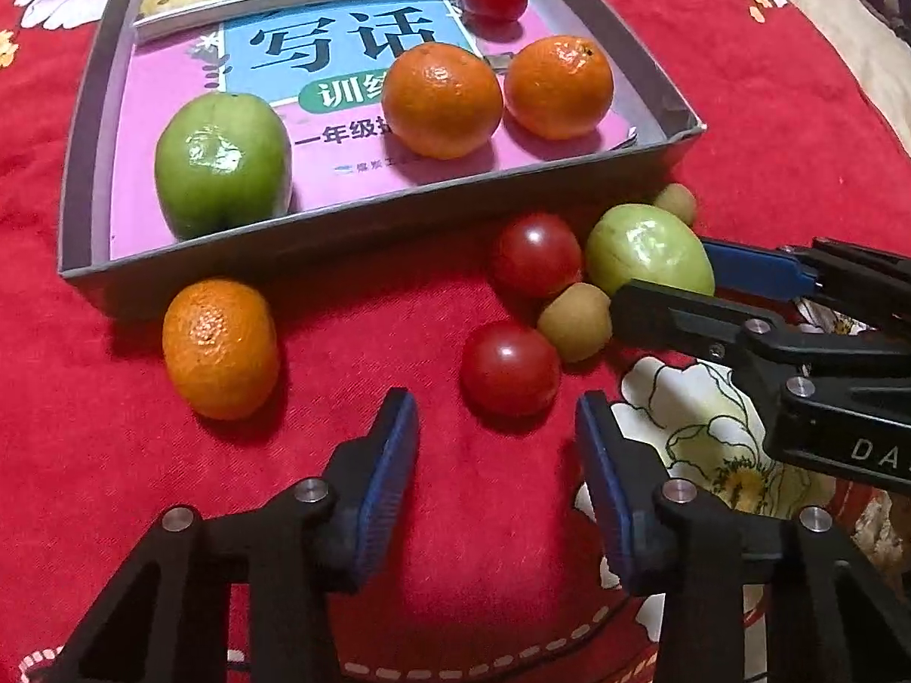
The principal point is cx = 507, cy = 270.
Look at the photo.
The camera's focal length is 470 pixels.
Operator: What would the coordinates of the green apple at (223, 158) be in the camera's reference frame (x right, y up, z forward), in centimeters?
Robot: (-7.2, 3.2, 10.2)
